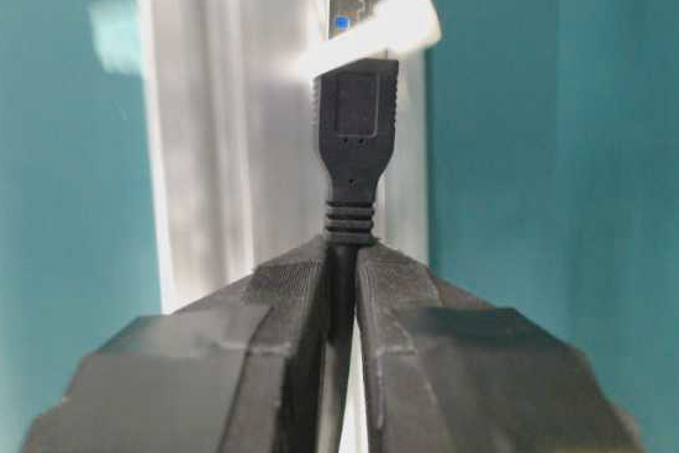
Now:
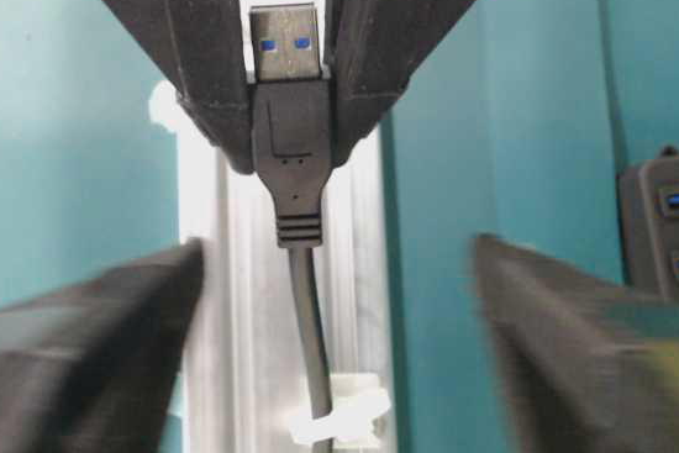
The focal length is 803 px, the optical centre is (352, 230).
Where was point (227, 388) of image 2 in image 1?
[201, 34]
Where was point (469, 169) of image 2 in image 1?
out of view
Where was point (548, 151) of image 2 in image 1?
out of view
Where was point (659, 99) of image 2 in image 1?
out of view
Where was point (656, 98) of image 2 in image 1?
out of view
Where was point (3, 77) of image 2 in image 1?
out of view
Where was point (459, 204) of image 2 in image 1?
out of view
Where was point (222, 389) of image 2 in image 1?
[195, 36]
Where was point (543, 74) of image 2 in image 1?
out of view
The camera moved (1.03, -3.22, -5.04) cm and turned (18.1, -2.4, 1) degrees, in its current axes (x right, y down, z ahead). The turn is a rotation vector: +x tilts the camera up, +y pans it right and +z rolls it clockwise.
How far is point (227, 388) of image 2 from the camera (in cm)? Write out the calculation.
Same point in image 1: (201, 34)
Lens distortion: small
Corrected for the turn = (201, 34) rotated by (-18.1, 2.4, -1) degrees = (238, 294)
Shift in y = 294 - 388 = -94 px
Pixels from centre = 294 - 230 = 64 px
Depth = (focal length * move down - pixels from centre * move ahead) / shift = (803 * (-3.22) - 64 * (-5.04)) / (-94) = (-2585.66 - (-322.56)) / (-94) = -2263.1 / (-94) = 24.1 cm
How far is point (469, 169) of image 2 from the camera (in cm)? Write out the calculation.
Same point in image 1: out of view, so can't triangulate
Estimated depth: about 27.1 cm
